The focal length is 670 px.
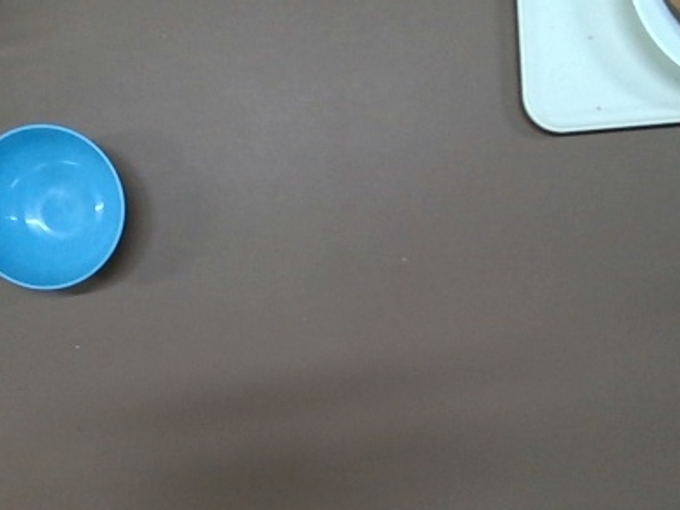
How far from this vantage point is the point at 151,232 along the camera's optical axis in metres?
0.581

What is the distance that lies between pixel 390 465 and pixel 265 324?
0.560 ft

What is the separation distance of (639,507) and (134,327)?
1.585 feet

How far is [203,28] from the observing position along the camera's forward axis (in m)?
0.578

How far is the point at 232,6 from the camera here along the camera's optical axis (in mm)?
579

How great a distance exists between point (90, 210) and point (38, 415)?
0.195 metres

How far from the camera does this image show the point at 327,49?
0.587 m

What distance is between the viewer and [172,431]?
1.934 ft

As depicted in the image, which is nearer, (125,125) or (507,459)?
(125,125)

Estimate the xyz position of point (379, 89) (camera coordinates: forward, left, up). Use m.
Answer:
(0.591, -0.033, 0.143)

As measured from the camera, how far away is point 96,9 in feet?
1.870

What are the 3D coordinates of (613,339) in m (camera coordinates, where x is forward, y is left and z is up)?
(0.616, -0.239, -0.076)

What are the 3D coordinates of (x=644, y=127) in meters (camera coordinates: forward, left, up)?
(0.613, -0.261, 0.110)

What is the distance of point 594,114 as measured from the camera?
1.990 ft

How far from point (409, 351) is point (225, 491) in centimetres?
20.9

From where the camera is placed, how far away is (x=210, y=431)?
1.942 ft

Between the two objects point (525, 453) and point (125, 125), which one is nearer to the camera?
point (125, 125)

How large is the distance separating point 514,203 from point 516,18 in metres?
0.158

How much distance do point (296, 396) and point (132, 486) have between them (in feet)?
0.568

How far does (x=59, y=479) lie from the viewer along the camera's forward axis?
583 mm
